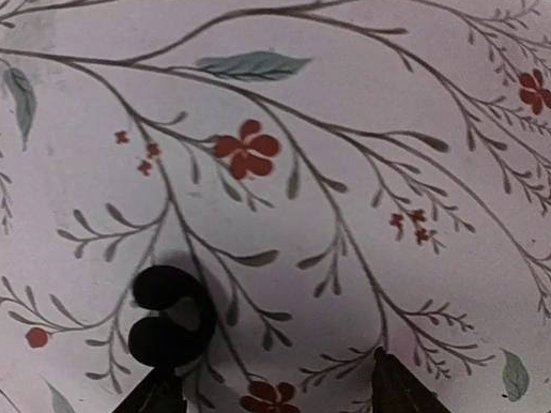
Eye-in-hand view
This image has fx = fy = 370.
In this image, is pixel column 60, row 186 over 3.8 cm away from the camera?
yes
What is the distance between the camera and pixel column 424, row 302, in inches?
3.7 in
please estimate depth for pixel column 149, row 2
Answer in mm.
85 mm
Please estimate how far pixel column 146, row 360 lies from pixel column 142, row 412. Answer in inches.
0.9 in
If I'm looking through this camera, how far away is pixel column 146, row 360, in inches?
3.5 in
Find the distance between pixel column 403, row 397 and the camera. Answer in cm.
7.1 cm
